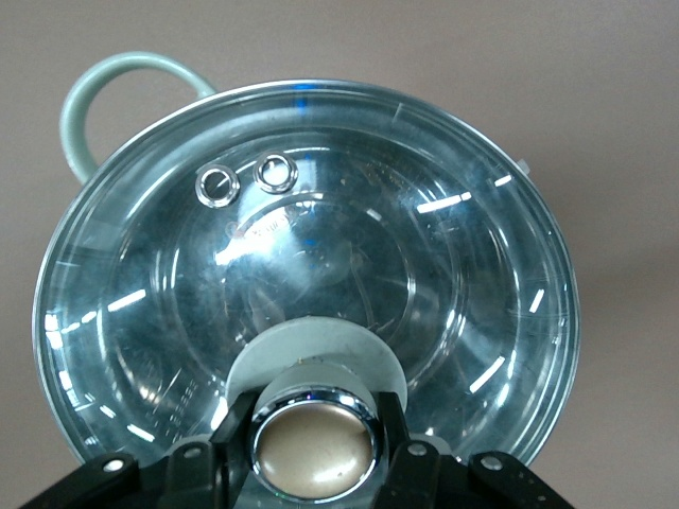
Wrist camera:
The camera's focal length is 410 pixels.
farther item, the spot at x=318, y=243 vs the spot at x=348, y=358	the spot at x=318, y=243
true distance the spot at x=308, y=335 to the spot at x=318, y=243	5 cm
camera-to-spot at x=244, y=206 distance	19 cm
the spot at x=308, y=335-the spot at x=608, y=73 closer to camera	the spot at x=308, y=335
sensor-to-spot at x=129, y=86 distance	28 cm
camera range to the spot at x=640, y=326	36 cm
